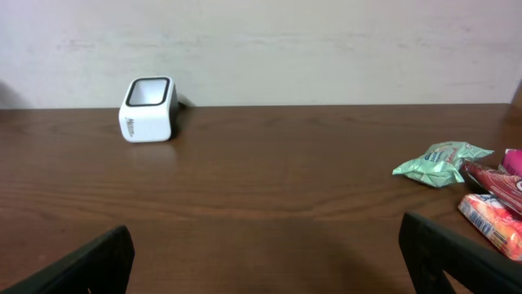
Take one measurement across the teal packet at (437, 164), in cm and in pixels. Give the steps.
Physical span ≈ 13.1 cm
Opposite edges: (398, 174), (491, 153)
Span in the image = √((491 − 398)² + (174 − 153)²) = 95 px
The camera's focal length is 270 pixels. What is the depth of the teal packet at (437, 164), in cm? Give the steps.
Distance from the camera = focal length × physical span ÷ span in the image = 270 × 13.1 ÷ 95 = 37.2 cm
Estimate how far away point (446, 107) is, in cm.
59.3
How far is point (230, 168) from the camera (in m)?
0.414
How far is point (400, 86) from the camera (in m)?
0.570
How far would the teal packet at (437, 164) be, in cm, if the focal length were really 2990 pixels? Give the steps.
Distance from the camera = focal length × physical span ÷ span in the image = 2990 × 13.1 ÷ 95 = 412.3 cm
